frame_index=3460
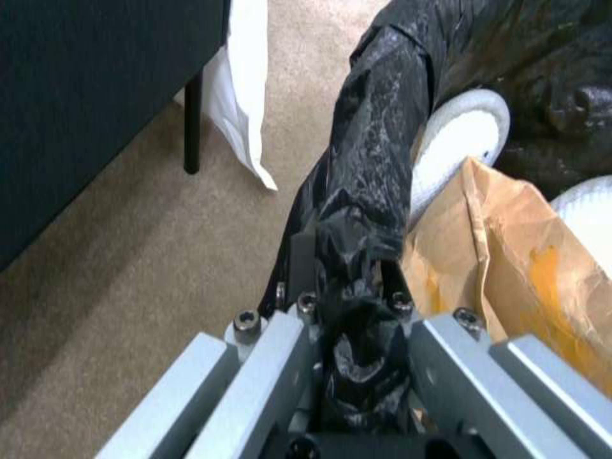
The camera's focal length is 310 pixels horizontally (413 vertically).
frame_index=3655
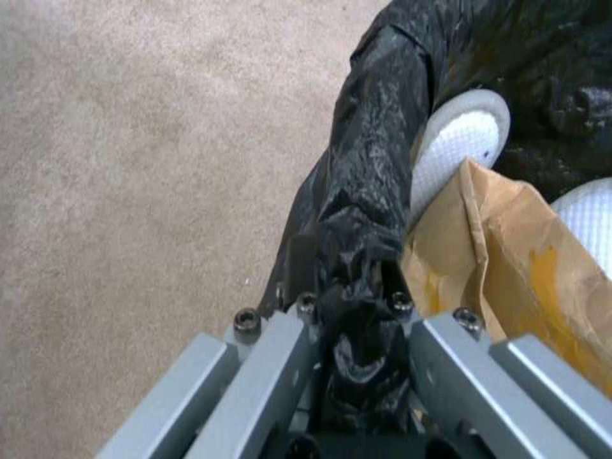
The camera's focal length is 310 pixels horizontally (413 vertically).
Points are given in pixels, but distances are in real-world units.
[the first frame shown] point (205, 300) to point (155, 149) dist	0.221 meters
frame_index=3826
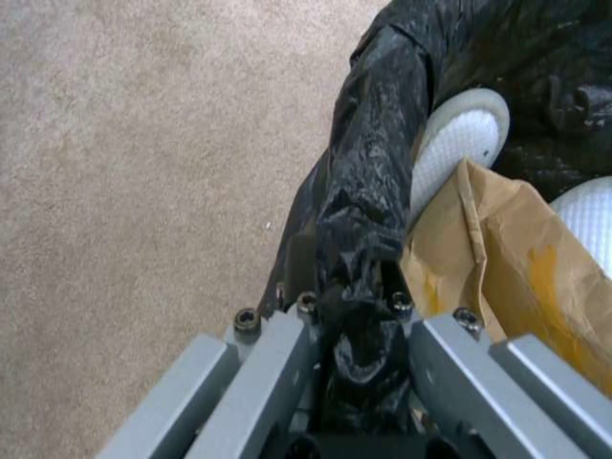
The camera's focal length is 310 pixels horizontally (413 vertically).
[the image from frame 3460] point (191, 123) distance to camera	0.472 meters
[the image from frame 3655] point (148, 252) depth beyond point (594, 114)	0.286 meters
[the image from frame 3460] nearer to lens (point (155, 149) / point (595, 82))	point (595, 82)
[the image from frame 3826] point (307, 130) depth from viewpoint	0.485 meters
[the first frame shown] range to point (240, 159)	0.552 meters
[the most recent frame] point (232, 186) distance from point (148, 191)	0.102 meters
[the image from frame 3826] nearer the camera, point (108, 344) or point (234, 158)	point (108, 344)
